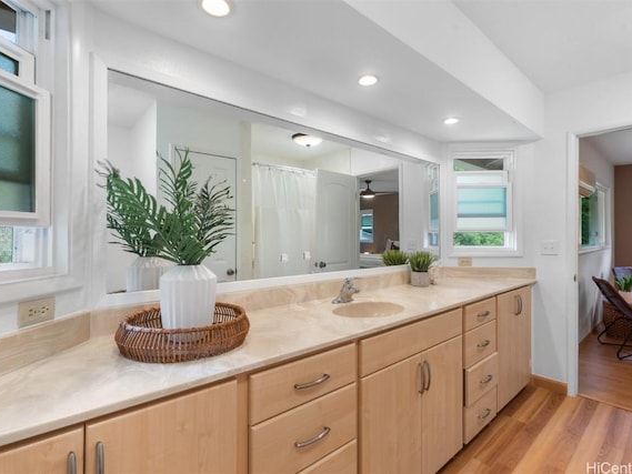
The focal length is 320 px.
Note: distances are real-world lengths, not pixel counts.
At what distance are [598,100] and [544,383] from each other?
2178 millimetres

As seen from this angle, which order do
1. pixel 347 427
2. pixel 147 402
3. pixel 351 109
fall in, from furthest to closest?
pixel 351 109 > pixel 347 427 > pixel 147 402

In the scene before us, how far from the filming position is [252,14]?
1.17 m

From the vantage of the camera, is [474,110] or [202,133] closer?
[202,133]

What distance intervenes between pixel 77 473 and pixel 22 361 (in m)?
0.39

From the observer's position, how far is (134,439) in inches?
29.5

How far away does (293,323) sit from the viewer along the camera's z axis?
1346mm

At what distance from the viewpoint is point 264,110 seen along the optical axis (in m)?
1.58

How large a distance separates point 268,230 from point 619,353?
142 inches

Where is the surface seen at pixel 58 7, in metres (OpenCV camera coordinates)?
(-0.84, -0.75, 1.06)

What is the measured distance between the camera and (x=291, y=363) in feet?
3.37

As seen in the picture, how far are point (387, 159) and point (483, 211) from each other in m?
1.00

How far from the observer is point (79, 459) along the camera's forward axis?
0.68 meters

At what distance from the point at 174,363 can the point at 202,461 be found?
262 millimetres

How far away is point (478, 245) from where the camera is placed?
2736 millimetres

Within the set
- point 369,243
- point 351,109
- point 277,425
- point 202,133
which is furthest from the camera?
point 369,243

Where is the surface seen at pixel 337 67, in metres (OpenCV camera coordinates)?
(0.10, -0.80, 1.50)

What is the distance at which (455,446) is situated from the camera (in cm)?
168

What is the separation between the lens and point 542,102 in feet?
8.23

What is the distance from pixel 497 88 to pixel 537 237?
50.5 inches

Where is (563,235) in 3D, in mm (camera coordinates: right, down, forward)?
(1893, -9, 2404)

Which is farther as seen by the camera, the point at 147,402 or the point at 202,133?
the point at 202,133

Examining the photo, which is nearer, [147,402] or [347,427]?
[147,402]
